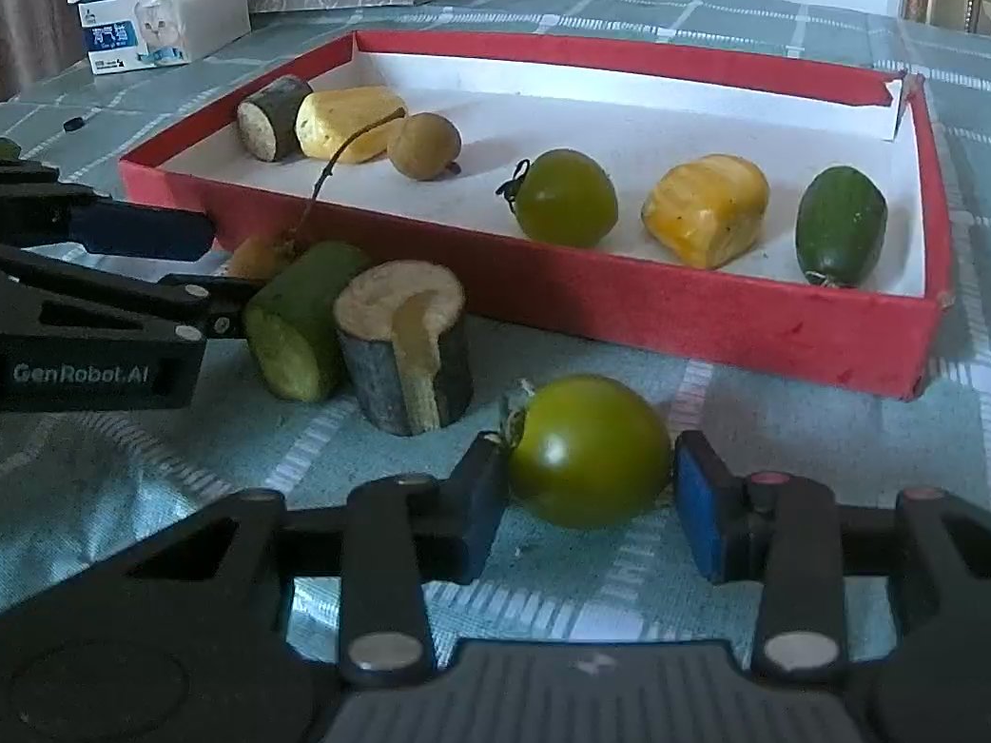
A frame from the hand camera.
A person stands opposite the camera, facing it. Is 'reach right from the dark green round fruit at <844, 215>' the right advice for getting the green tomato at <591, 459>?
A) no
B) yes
B
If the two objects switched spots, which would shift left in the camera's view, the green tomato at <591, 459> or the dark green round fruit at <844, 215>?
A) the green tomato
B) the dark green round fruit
B
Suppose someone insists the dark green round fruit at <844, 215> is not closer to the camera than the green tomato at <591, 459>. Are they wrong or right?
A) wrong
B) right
B
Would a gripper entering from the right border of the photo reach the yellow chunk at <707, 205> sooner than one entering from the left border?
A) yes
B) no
A
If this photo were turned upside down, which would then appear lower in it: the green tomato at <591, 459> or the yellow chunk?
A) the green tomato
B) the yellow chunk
B
